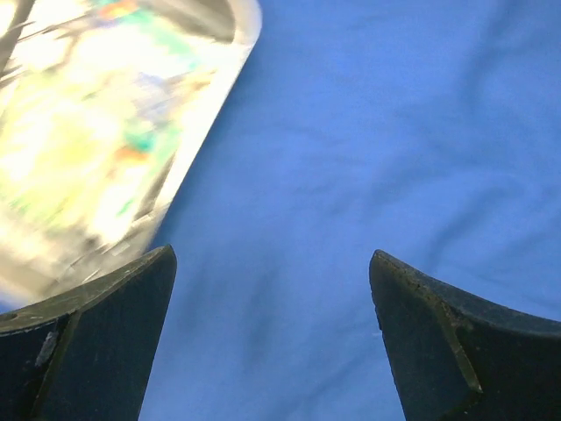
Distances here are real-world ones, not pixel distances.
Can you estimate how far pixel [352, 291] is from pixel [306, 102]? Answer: 14.9 cm
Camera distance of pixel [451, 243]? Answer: 27.0 cm
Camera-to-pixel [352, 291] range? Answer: 26.7 cm
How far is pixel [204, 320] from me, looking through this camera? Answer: 26.3 cm
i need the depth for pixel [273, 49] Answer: 25.3 cm
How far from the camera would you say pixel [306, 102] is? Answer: 25.7 cm
